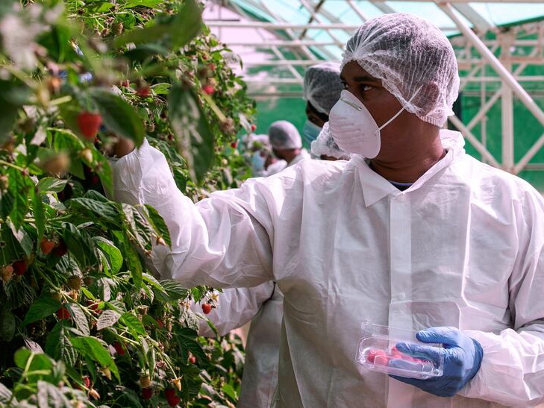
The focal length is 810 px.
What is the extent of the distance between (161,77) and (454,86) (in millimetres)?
803

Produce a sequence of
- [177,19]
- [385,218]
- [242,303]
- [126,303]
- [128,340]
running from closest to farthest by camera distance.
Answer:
[177,19]
[128,340]
[126,303]
[385,218]
[242,303]

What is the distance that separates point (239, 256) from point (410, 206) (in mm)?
452

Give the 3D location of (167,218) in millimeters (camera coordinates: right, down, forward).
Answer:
(-228, 31, 1757)

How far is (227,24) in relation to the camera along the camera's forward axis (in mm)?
6639

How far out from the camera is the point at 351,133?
6.83 ft

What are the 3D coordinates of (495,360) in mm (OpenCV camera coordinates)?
(515, 362, 1863)

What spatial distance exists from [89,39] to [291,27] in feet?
18.3

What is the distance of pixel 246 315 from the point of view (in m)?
2.74

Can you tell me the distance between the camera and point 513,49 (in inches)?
479

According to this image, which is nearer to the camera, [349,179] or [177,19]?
[177,19]

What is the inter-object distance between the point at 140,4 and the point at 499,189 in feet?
3.33

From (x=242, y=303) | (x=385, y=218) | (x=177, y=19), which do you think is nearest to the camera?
(x=177, y=19)

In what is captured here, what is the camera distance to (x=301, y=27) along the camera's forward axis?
6505 mm

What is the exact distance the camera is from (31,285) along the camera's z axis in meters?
1.40

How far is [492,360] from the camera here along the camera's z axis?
1.86 metres

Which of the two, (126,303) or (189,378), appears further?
(189,378)

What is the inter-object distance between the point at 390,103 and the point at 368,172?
0.63ft

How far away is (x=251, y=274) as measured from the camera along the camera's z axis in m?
2.05

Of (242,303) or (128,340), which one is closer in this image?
(128,340)

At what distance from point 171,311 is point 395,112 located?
77 cm

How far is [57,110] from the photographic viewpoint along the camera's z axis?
33.3 inches

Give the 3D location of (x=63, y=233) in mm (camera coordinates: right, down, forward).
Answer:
(-341, 47, 1312)
